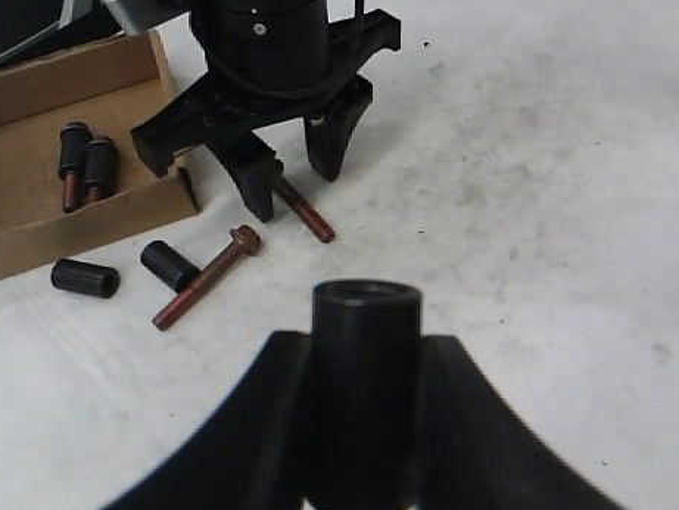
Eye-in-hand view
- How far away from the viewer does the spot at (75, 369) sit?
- around 399 mm
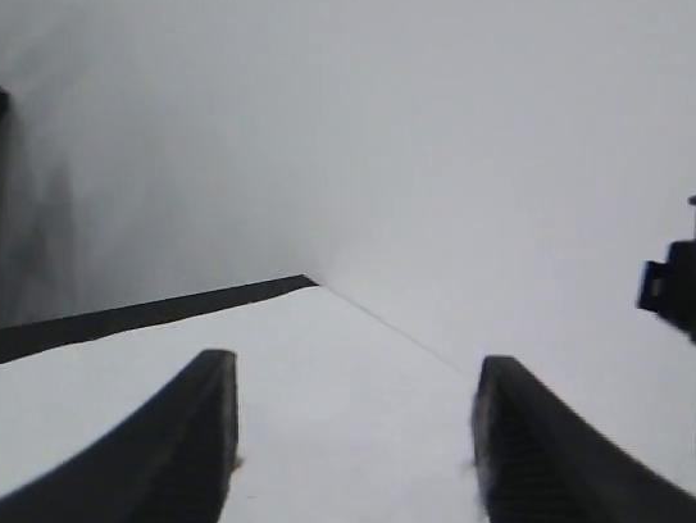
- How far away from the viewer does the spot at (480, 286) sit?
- around 711 mm
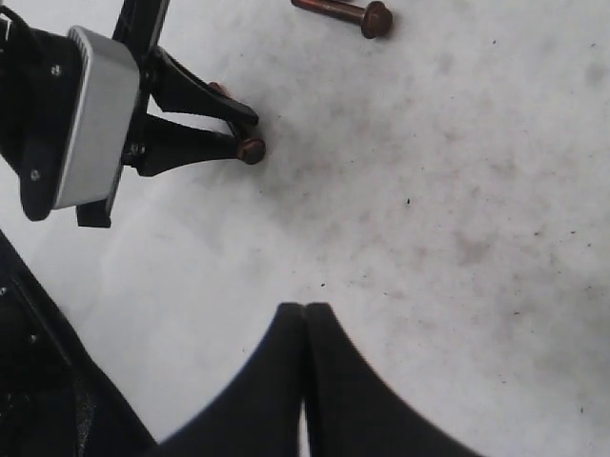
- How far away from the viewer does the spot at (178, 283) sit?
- around 352 mm
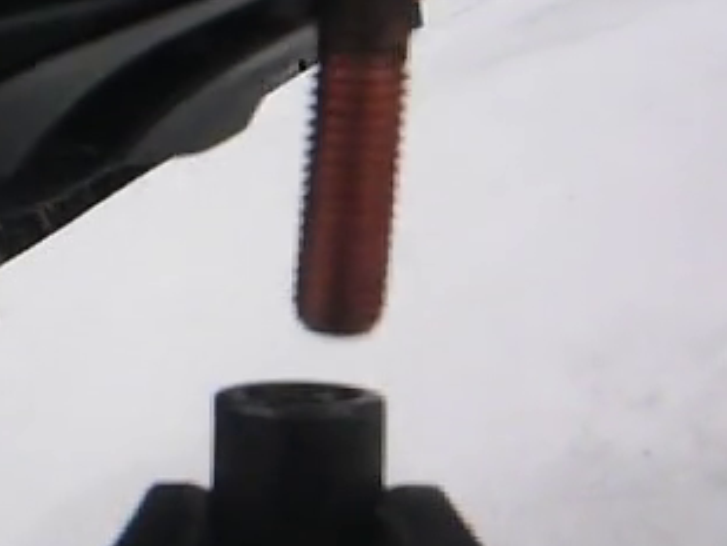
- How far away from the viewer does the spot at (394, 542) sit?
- around 104 mm
